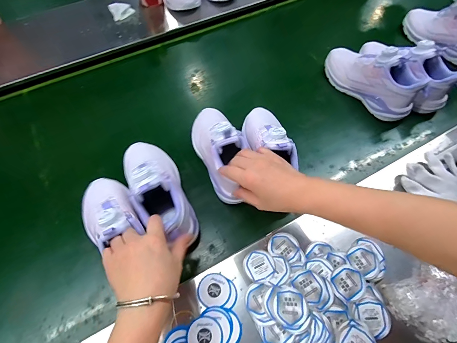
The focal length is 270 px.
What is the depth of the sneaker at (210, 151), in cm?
47.9
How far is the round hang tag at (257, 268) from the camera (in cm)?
41.6
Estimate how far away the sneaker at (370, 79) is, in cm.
59.3
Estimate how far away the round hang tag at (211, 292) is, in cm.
39.8
